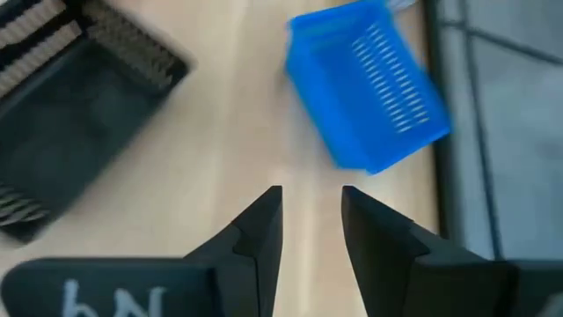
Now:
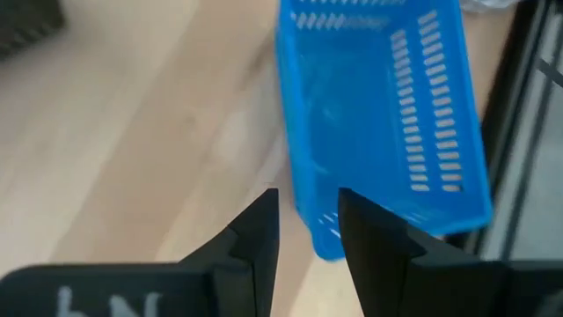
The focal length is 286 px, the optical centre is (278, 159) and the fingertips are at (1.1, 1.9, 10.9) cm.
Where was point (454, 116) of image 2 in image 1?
[409, 77]
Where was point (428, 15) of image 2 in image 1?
[372, 24]
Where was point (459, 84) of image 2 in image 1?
[405, 58]
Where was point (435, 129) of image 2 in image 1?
[401, 89]
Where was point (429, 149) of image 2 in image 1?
[402, 102]
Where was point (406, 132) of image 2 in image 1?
[383, 98]
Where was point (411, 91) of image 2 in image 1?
[377, 72]
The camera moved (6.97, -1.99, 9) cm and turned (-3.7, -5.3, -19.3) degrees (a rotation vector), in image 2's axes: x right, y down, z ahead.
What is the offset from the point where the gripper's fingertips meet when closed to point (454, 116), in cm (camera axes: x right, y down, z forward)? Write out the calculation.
Same point in image 1: (409, 77)
Lens distortion: small
Corrected for the turn = (409, 77) rotated by (3.7, 5.3, 19.3) degrees = (469, 108)
Parallax in x = 469 - 454 = 15 px
Pixels from centre = 469 - 278 = 191 px
Depth = (focal length × move right - pixels from centre × move ahead) / parallax = (286 × 6.97 - 191 × 9) / 15 = (1993.42 - 1719) / 15 = 274.42 / 15 = 18.3 cm
Right of the camera = (x - centre x) × depth / focal length = (454 - 278) × 18.3 / 286 = 11.3 cm
Down from the camera = (y - centre y) × depth / focal length = (116 - 159) × 18.3 / 286 = -2.8 cm
Offset = (right, down, depth) - fingertips = (11.3, -2.8, 18.3) - (1.1, 1.9, 10.9) = (10.2, -4.7, 7.4) cm
Between the fingers? no
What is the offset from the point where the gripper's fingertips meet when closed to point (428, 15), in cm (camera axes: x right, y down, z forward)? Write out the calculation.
Same point in image 1: (372, 24)
Lens distortion: small
Corrected for the turn = (372, 24) rotated by (3.7, 5.3, 19.3) degrees = (452, 41)
Parallax in y = 41 - 15 = 26 px
Pixels from centre = 41 - 159 = -118 px
Depth = (focal length × move down - pixels from centre × move ahead) / parallax = (286 × (-1.99) - (-118) × 9) / 26 = (-569.14 - (-1062)) / 26 = 492.86 / 26 = 19.0 cm
Right of the camera ≈ 10.2 cm
Down from the camera ≈ -9.8 cm
Offset = (right, down, depth) - fingertips = (10.2, -9.8, 19.0) - (1.1, 1.9, 10.9) = (9.1, -11.7, 8.1) cm
Between the fingers? no
